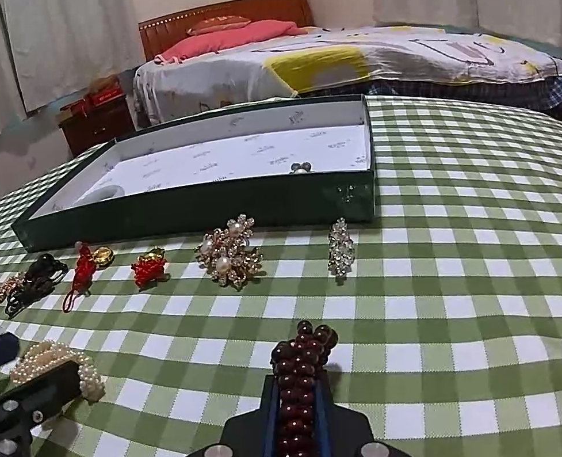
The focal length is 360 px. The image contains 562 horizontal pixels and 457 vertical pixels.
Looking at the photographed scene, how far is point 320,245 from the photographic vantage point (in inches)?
8.04

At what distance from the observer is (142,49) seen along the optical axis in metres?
2.146

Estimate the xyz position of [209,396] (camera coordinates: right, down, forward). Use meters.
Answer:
(-0.030, 0.068, 0.131)

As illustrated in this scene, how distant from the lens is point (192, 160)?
0.376 m

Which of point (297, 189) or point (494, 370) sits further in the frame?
point (297, 189)

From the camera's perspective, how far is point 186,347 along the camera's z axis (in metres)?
0.156

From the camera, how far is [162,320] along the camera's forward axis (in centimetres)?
17.5

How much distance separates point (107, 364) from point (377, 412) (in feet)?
0.435

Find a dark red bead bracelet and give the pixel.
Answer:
(299, 439)

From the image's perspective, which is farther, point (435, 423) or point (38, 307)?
point (38, 307)

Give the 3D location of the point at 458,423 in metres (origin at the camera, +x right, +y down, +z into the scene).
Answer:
(0.064, 0.067, 0.100)

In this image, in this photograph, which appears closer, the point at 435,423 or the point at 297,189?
the point at 435,423

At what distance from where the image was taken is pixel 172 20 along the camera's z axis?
2203 mm

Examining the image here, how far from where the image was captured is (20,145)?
2026mm

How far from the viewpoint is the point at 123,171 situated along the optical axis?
411 millimetres

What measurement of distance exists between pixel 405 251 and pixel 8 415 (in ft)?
0.663

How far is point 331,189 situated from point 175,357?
12.6 cm

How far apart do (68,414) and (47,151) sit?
269.5cm
